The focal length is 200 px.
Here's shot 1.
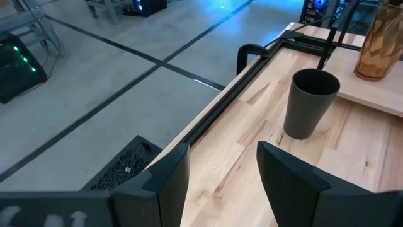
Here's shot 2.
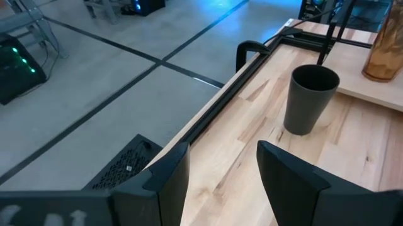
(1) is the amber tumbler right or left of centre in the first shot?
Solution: Right.
